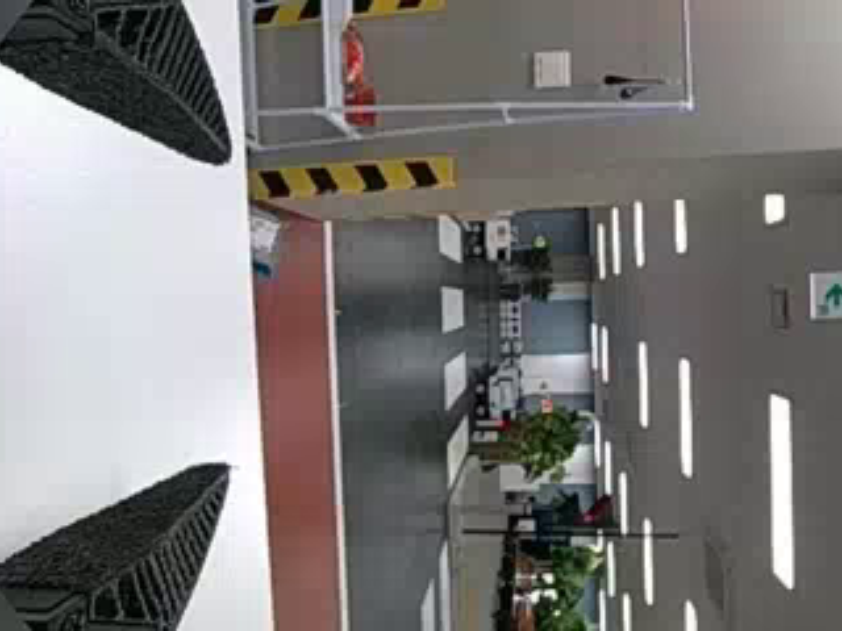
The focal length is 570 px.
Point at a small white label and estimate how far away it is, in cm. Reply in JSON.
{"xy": [835, 285], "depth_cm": 273.8}
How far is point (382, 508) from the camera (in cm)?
393.2
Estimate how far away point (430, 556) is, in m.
5.39
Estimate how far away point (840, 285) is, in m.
2.73
